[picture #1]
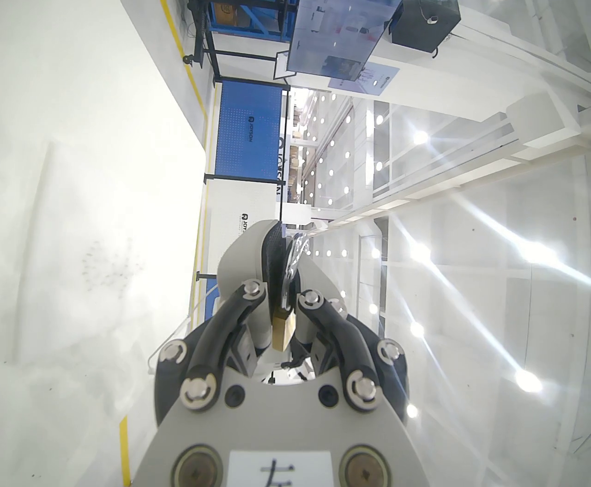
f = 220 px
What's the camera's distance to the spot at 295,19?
1.76 metres
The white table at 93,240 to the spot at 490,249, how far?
8.32 metres
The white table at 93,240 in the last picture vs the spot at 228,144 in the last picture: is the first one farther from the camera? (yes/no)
No
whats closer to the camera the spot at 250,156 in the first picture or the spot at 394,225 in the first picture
The spot at 250,156 in the first picture
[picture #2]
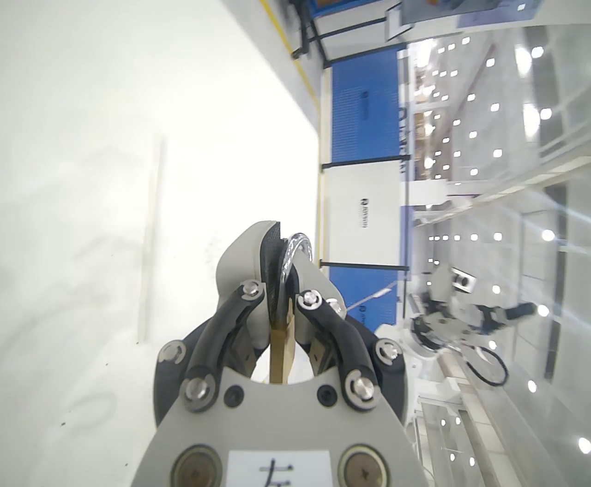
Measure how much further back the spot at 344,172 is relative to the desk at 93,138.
2.93 metres
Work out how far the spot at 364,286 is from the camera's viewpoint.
3.12 metres
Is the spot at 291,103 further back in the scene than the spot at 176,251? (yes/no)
Yes
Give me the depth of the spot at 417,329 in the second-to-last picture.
6.61 metres
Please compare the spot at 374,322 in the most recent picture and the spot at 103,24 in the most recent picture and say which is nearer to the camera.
The spot at 103,24 in the most recent picture
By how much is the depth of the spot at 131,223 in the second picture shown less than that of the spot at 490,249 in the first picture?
5.81 metres
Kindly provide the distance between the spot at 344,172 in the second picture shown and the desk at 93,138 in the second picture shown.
3.22 metres
